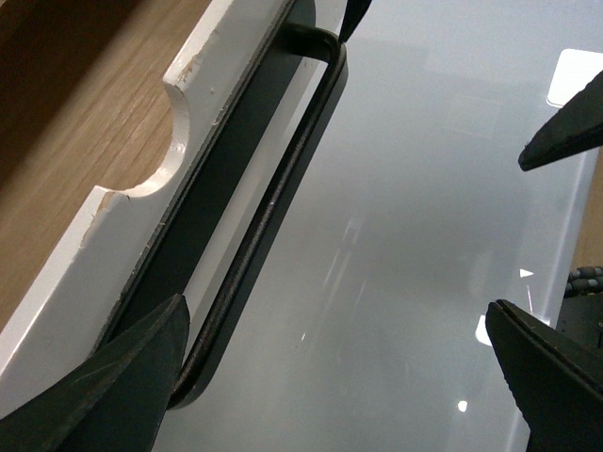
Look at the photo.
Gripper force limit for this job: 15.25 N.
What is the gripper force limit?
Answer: 15.25 N
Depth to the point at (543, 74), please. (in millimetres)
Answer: ~325 mm
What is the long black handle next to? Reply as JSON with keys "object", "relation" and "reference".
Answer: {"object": "long black handle", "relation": "next to", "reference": "white edge with a rounded notch"}
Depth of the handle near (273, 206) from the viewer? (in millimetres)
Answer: ~131 mm
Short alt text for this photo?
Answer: Black handle beside a notched white edge, with dark gripper fingers
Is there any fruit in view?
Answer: No, there is no fruit in view.
